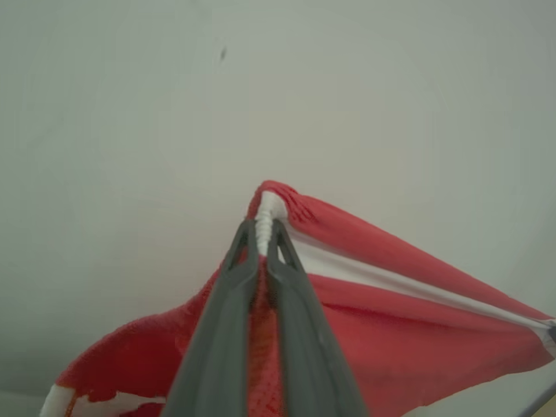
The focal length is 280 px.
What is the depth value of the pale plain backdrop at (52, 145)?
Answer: about 204 millimeters
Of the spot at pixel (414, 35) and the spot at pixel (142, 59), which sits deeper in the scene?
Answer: the spot at pixel (414, 35)
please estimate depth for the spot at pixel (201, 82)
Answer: about 232 millimeters
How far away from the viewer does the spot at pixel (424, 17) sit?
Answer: about 363 millimeters
